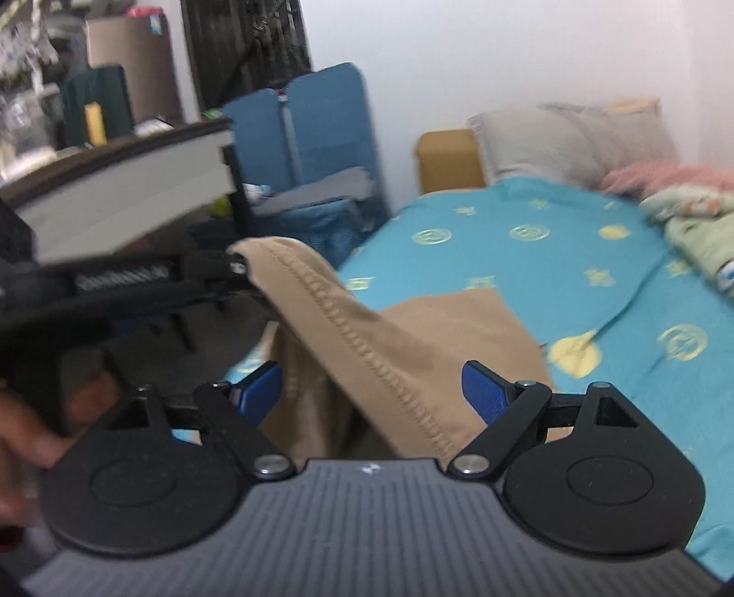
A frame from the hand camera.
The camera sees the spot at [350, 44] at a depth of 1116 mm.
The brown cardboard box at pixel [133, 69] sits 1247 mm from the camera.
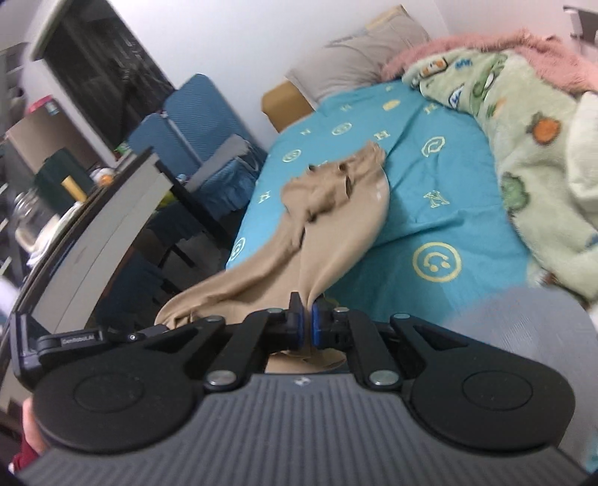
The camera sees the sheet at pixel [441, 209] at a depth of 459 mm.
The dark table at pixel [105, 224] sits 722 mm from the camera.
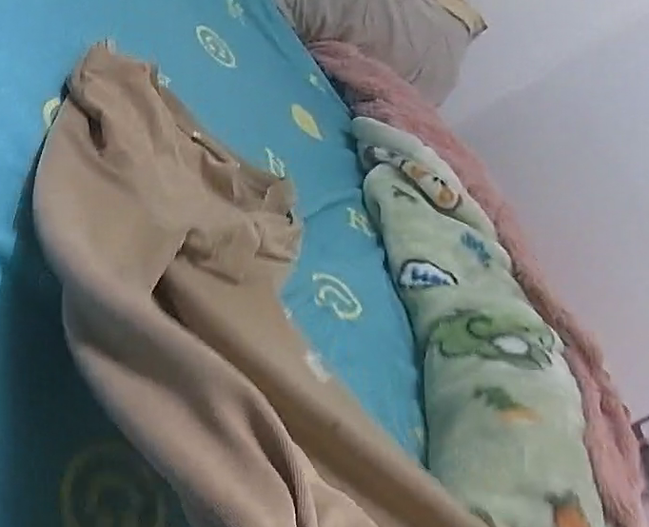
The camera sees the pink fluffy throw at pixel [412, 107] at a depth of 1219 mm.
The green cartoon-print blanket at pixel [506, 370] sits 778 mm from the camera.
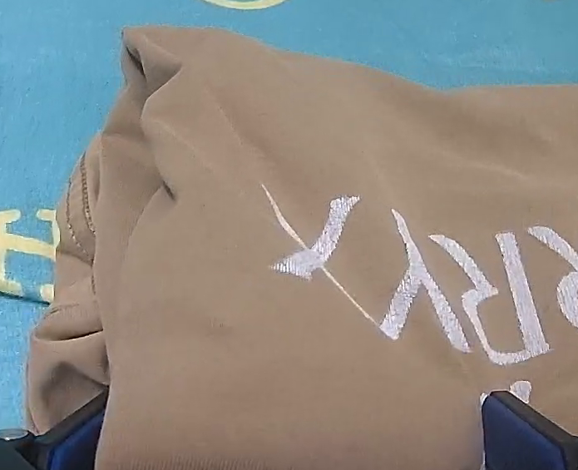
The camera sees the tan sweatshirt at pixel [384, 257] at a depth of 162 mm.
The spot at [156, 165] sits 167 mm from the camera.
